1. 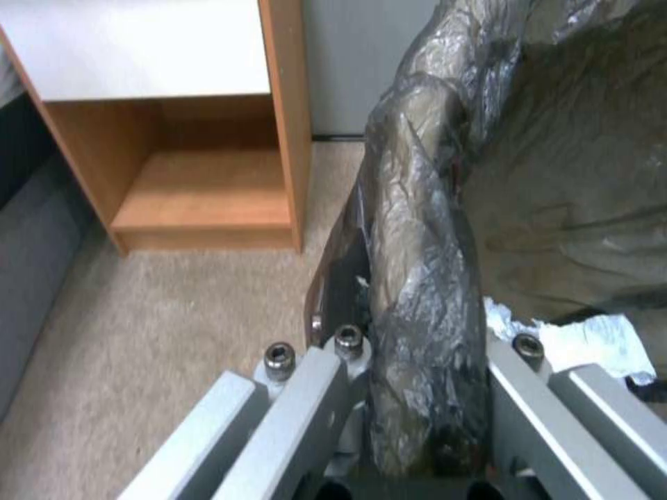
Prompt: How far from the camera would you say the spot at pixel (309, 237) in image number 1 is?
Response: 73.6cm

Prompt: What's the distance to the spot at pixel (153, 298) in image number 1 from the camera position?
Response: 66.8cm

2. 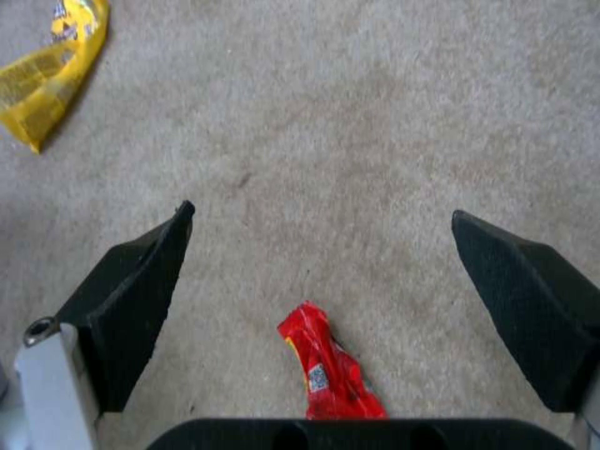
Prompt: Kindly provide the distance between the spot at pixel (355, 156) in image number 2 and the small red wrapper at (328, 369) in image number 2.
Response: 13.6cm

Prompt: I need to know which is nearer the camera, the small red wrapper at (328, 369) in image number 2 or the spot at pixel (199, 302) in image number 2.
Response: the small red wrapper at (328, 369) in image number 2

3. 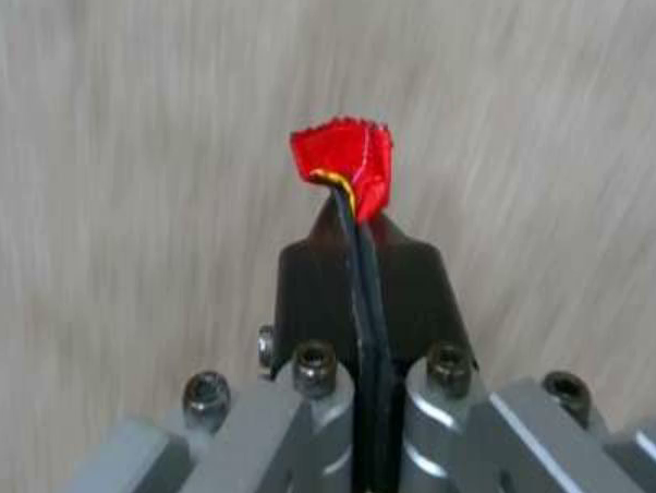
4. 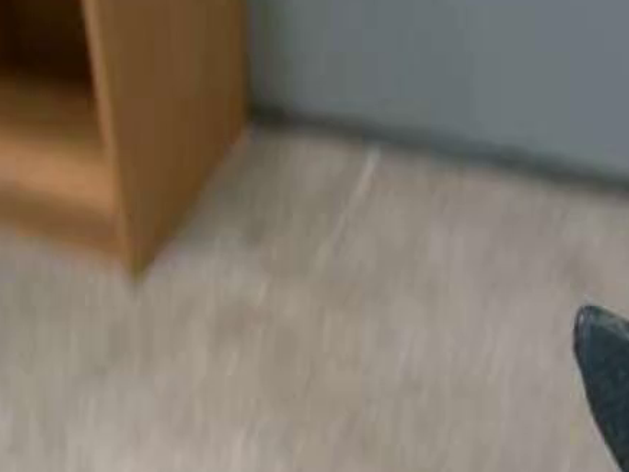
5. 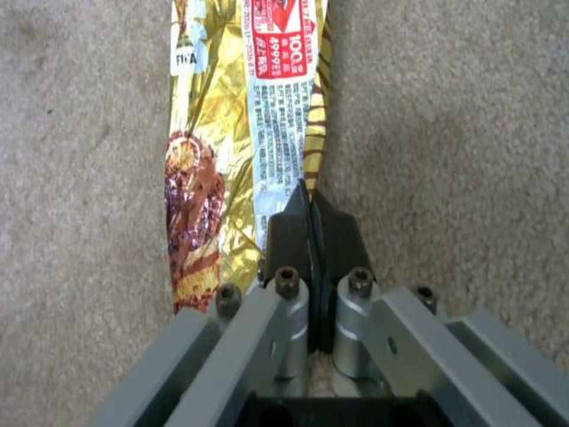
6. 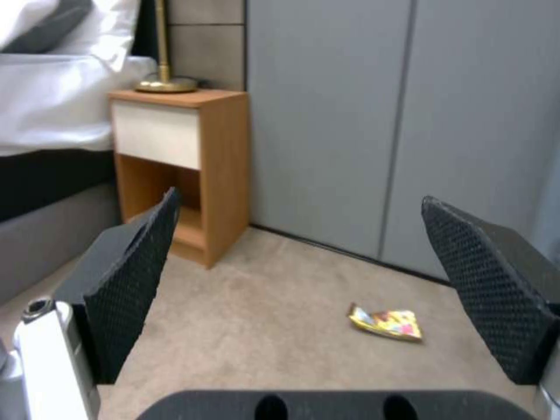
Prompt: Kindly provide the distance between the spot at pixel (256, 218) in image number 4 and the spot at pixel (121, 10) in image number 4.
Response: 23.9cm

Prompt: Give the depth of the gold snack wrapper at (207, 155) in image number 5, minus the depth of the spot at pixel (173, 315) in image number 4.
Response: -57.4cm

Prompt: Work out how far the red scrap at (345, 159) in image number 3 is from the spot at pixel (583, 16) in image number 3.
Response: 11.9cm

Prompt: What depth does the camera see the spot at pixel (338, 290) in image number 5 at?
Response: 9.3cm

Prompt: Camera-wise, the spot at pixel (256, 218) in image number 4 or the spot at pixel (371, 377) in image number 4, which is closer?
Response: the spot at pixel (371, 377) in image number 4

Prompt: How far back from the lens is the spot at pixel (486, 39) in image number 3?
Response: 19.1cm

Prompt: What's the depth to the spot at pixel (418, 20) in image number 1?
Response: 73.4cm

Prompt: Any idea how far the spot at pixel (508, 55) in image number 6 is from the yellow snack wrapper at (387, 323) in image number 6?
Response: 64.8cm

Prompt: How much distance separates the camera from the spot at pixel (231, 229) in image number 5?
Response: 13.4cm

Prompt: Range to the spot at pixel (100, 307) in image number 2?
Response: 7.2cm

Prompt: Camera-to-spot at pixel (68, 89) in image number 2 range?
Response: 35.0cm

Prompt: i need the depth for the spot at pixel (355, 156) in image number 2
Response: 26.6cm

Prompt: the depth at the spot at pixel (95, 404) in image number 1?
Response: 56.1cm

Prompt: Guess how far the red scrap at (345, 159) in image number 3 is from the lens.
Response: 13.4cm

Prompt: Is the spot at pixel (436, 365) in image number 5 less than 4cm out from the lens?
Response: no

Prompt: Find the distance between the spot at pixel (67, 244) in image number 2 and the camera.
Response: 28.3cm

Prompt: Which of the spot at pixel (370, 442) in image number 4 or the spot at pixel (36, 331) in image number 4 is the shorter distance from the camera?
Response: the spot at pixel (370, 442) in image number 4

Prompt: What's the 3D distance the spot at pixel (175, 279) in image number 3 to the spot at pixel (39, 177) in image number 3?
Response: 5.4cm

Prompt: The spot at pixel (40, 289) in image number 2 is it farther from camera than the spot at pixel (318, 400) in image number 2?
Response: yes

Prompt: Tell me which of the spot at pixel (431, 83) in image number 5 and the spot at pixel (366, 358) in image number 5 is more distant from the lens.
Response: the spot at pixel (431, 83) in image number 5

